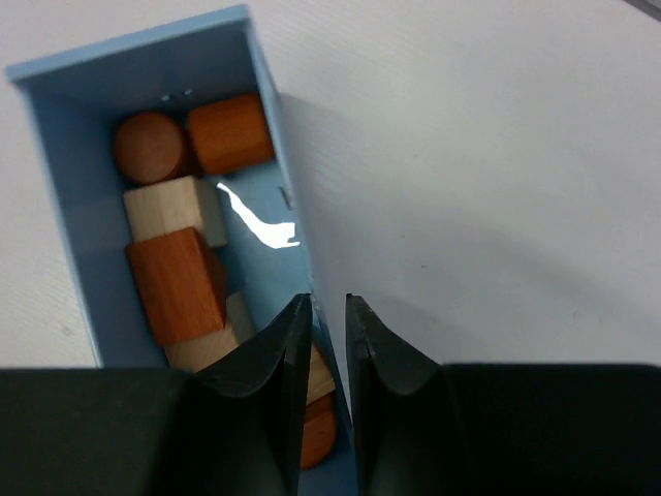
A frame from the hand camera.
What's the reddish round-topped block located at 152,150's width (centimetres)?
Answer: around 2.9 centimetres
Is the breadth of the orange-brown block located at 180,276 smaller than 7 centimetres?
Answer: yes
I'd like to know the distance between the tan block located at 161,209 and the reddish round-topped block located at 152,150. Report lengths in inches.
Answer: around 1.0 inches
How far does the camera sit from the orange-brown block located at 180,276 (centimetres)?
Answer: around 16.2 centimetres
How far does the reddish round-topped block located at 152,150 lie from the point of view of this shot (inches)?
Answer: around 6.5 inches
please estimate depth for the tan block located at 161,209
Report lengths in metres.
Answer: around 0.166 metres
